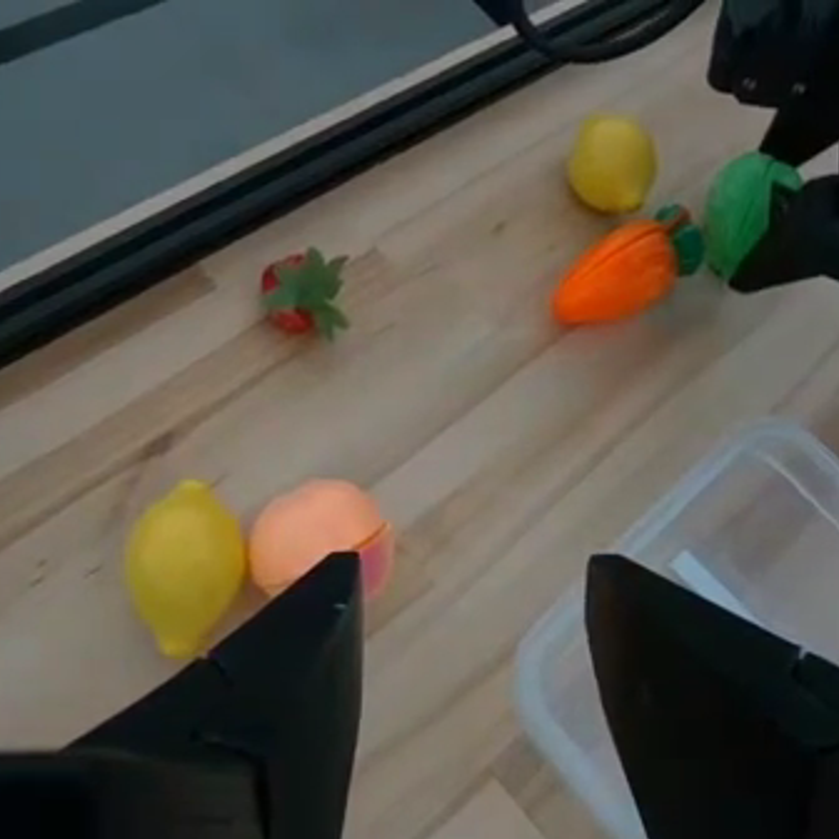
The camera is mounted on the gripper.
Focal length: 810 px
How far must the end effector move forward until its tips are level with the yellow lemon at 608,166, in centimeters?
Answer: About 33.9 cm, forward only.
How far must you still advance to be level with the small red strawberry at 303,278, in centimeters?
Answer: About 25.6 cm.
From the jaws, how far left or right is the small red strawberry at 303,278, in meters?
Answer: Just about 0.055 m left.
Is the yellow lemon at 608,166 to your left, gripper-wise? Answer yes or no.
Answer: no
